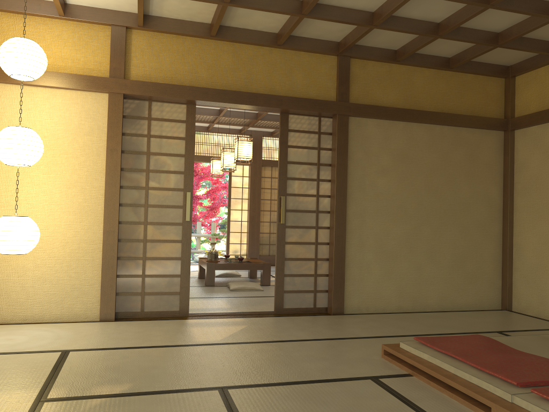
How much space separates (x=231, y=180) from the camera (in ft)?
34.7

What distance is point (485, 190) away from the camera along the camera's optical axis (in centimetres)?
589

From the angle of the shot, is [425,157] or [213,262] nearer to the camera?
[425,157]

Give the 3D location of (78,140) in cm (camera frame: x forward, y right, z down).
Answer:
(461, -190, -63)

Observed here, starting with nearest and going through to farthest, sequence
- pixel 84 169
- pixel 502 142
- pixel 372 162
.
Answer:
pixel 84 169, pixel 372 162, pixel 502 142

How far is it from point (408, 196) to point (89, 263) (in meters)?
3.57

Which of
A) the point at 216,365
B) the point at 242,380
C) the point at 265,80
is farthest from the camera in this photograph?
the point at 265,80

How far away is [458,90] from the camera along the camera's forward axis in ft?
19.1

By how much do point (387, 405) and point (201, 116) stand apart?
7306 millimetres

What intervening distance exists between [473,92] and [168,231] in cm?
405

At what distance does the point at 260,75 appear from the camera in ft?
16.8

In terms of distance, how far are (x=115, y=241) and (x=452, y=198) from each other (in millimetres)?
3900

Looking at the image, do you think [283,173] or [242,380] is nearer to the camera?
[242,380]

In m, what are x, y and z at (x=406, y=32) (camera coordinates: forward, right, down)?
(4.68, 1.30, -1.70)

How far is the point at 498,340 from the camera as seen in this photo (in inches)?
145

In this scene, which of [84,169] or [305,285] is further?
[305,285]

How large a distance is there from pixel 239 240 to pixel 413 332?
647 centimetres

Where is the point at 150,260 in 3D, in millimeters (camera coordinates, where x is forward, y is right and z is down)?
(4900, -1274, 566)

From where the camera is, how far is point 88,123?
464 cm

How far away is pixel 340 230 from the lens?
5.29 m

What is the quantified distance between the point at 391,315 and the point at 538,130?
276cm

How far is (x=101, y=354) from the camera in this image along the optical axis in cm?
347

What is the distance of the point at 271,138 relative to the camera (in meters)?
10.7
